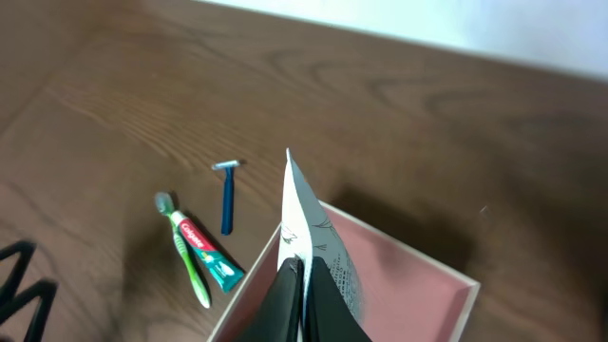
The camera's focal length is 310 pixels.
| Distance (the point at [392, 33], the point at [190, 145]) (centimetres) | 38 |
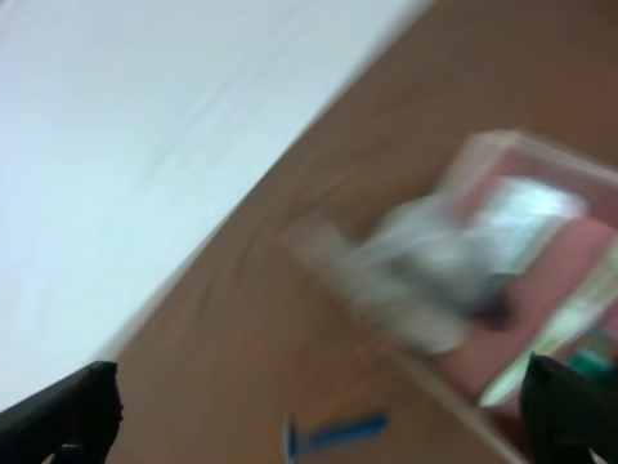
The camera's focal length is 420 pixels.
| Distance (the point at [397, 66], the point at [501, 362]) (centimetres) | 41 |
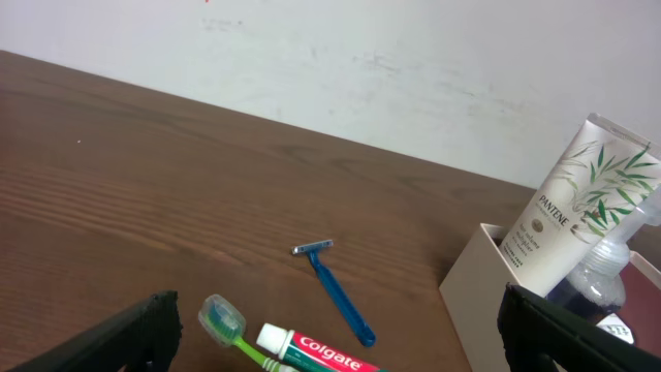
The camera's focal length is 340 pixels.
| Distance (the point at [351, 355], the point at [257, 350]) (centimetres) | 7 |
